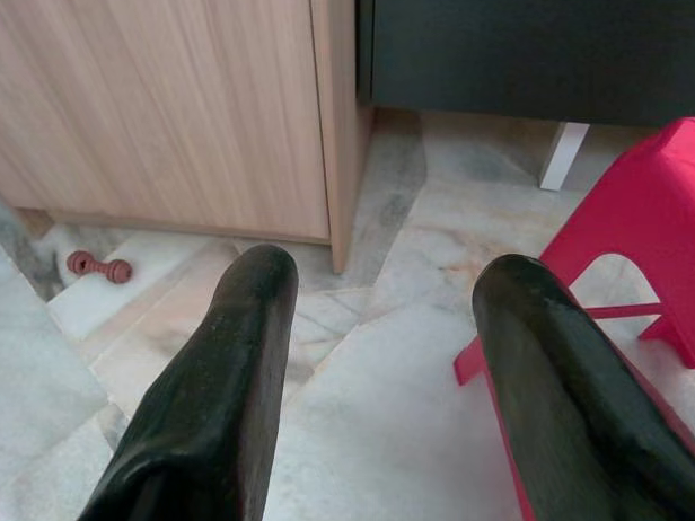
From where the picture was taken, point (626, 290) is about 74 cm away.
Comparing point (32, 82) and point (343, 243), the more distant object is point (343, 243).
Between point (424, 243) and point (149, 353), the lens is nearest to point (149, 353).
